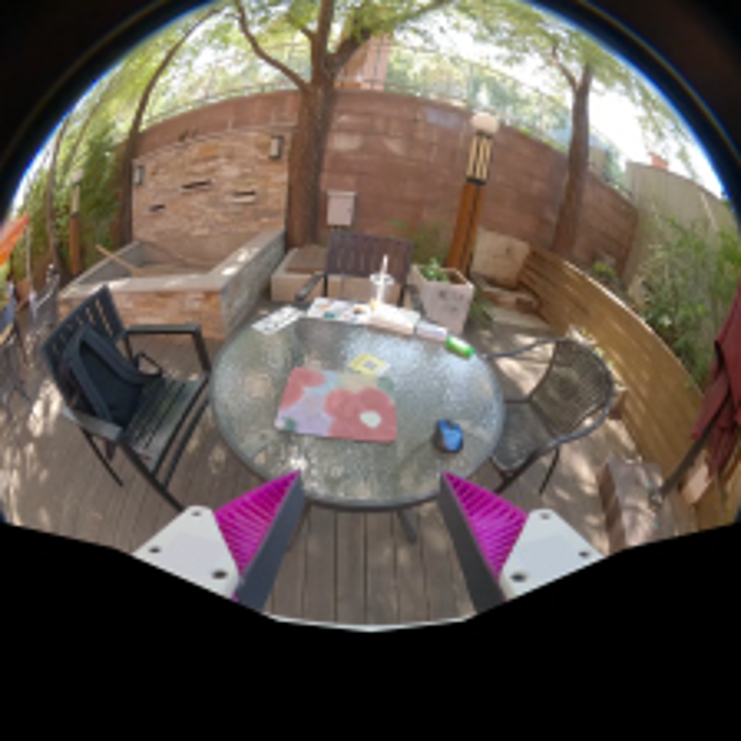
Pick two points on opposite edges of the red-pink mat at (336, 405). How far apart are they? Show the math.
Real size ≈ 25.7 cm
Edge pixels: (283, 395), (394, 416)
Size in the image = √((394 − 283)² + (416 − 395)²) = 113 px
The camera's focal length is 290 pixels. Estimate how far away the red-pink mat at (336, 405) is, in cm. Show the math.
Depth = focal length × real size / size in the image = 290 × 25.7 / 113 = 66.0 cm
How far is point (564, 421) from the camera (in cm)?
107.0
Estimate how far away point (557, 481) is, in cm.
137.1
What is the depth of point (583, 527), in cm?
109.2
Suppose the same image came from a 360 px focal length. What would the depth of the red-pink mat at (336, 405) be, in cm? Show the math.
Depth = focal length × real size / size in the image = 360 × 25.7 / 113 = 81.9 cm
